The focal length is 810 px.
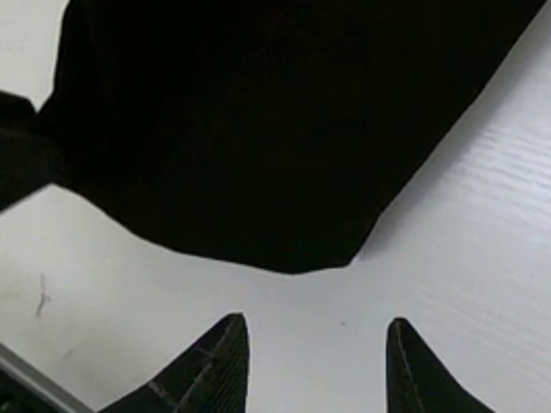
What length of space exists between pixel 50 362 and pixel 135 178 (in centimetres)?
28.3

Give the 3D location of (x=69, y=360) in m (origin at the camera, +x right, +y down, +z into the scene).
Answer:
(-0.130, 0.098, 0.526)

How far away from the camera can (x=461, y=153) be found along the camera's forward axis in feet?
0.855

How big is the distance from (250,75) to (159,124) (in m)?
0.039

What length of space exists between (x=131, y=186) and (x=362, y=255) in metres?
0.091

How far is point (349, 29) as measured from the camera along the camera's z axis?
0.259 metres

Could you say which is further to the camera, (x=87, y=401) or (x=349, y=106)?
(x=87, y=401)

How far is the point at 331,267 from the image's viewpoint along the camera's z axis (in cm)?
30.9

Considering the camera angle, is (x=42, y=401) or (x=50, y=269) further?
(x=42, y=401)

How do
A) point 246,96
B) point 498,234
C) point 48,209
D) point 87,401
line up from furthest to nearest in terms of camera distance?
1. point 87,401
2. point 48,209
3. point 246,96
4. point 498,234

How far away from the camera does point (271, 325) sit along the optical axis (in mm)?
364

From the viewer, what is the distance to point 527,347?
0.884 ft

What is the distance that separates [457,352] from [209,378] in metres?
0.191

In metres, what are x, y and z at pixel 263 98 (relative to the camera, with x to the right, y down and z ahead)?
(-0.004, -0.038, 0.286)

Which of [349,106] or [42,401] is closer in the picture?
[349,106]

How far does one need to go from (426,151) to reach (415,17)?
0.045 m

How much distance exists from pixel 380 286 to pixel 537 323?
65 mm

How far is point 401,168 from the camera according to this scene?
272 mm

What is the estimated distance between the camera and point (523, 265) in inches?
10.20

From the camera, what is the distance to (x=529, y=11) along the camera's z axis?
219 millimetres

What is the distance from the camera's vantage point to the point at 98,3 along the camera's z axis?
275 millimetres

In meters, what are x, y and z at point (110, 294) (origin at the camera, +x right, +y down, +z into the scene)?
(-0.090, 0.049, 0.456)

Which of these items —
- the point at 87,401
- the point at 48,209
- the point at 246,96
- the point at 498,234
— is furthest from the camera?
the point at 87,401
